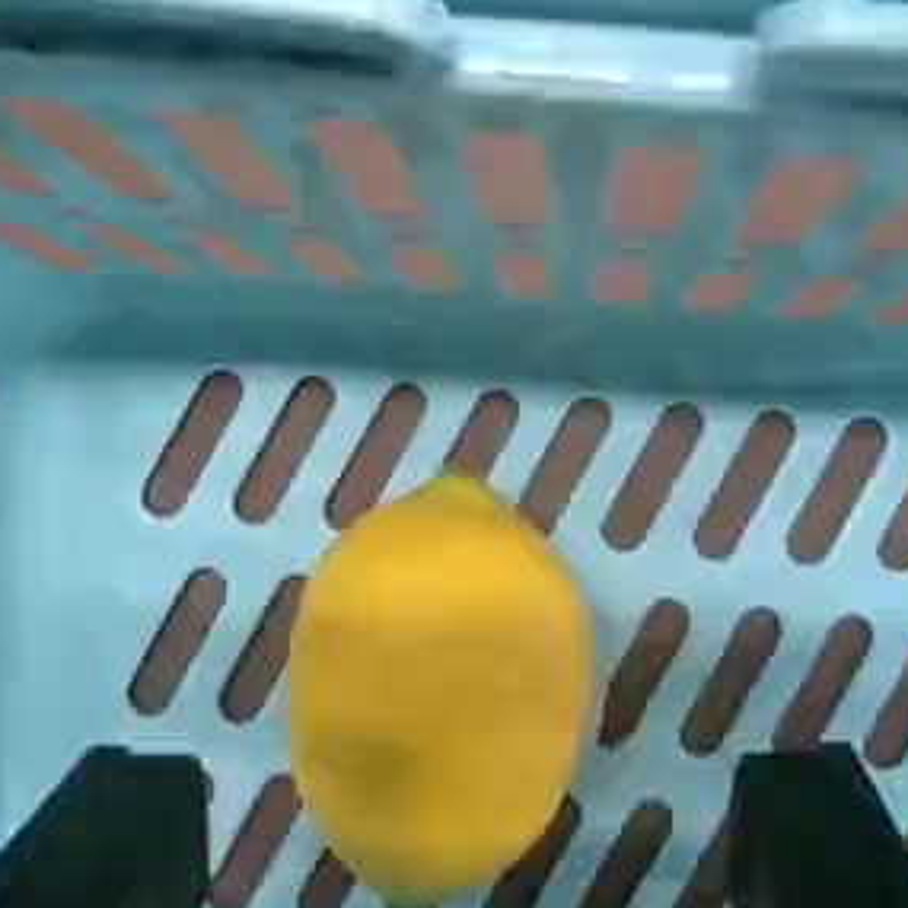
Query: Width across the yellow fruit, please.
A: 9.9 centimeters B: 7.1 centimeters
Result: B
